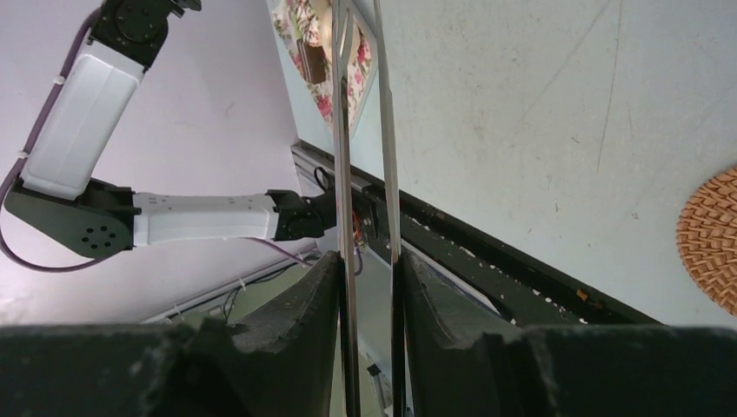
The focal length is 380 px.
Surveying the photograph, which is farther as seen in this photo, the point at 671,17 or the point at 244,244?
the point at 244,244

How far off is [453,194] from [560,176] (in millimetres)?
138

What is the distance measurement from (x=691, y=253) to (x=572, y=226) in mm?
79

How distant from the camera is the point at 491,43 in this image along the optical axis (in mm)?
293

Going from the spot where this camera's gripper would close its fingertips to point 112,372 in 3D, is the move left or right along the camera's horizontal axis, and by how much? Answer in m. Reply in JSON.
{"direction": "left", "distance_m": 0.021}

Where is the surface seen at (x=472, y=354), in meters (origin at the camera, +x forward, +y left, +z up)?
(0.048, -0.013, -0.019)

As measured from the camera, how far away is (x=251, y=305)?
0.984 metres

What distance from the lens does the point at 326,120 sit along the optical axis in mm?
614

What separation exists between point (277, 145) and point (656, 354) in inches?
36.20

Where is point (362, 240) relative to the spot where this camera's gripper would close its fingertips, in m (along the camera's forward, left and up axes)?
(0.523, 0.015, -0.038)

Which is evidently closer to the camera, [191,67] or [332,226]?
[332,226]

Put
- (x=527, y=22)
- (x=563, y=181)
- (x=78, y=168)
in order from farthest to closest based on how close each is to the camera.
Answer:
(x=78, y=168) > (x=563, y=181) > (x=527, y=22)

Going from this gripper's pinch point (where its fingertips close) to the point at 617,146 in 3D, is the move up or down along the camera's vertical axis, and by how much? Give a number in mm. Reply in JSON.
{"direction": "up", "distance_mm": 58}

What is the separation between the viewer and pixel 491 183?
34.9 cm

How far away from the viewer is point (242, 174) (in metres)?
0.883

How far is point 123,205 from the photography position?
469mm

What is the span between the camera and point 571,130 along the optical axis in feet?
0.851

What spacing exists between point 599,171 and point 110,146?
836mm

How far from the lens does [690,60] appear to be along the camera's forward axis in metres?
0.189

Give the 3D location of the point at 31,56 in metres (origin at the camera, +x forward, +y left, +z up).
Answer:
(0.637, 0.584, 0.263)

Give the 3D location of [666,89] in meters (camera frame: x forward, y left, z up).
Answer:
(0.202, -0.161, 0.066)

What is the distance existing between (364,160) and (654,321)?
41.0 cm

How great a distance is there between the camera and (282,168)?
3.042 ft

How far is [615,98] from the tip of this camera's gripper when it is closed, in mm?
189

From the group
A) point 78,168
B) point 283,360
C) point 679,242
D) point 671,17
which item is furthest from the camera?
point 78,168

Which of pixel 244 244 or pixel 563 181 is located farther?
pixel 244 244

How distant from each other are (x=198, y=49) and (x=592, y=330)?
2.874 ft
